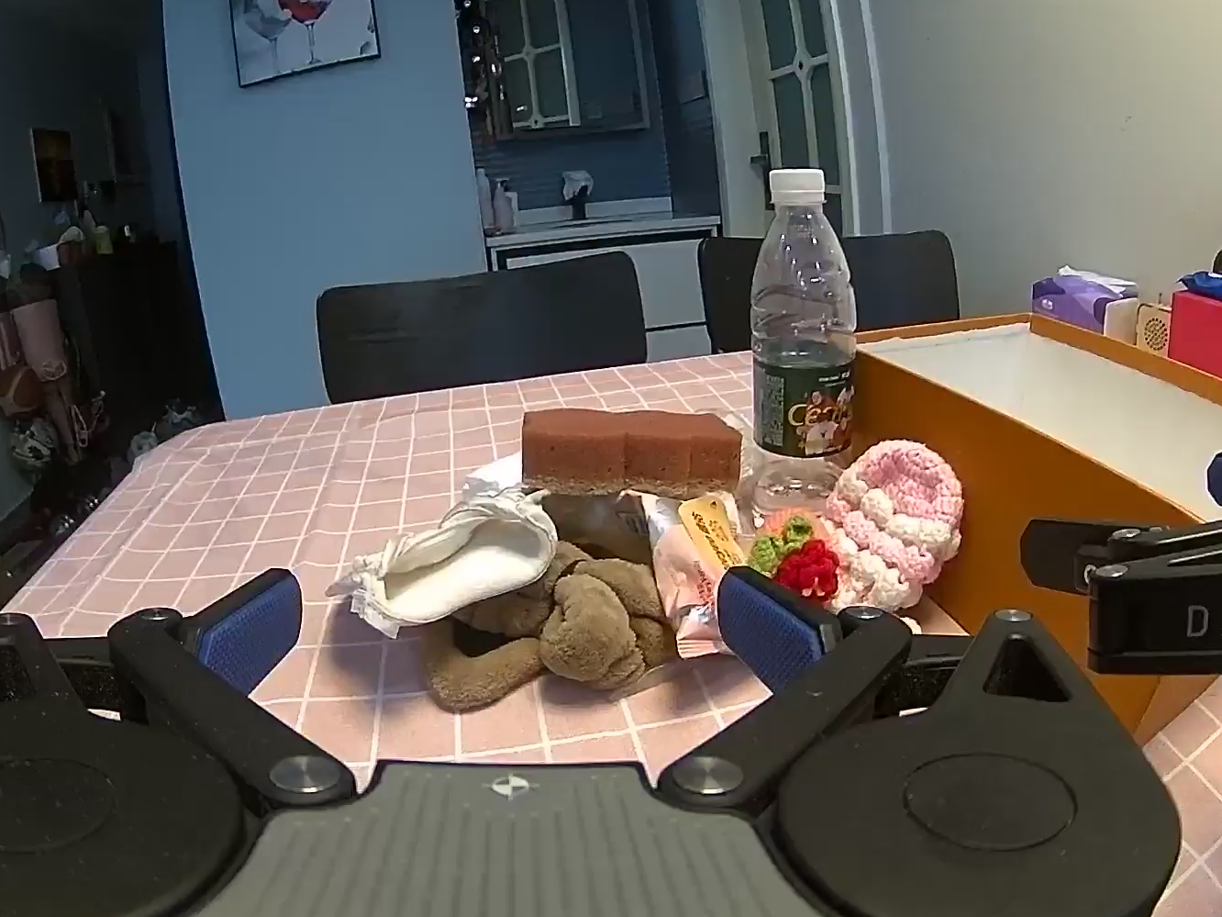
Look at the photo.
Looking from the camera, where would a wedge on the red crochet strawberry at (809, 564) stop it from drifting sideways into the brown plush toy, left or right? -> Left
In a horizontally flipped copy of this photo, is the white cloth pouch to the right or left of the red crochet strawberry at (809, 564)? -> Right
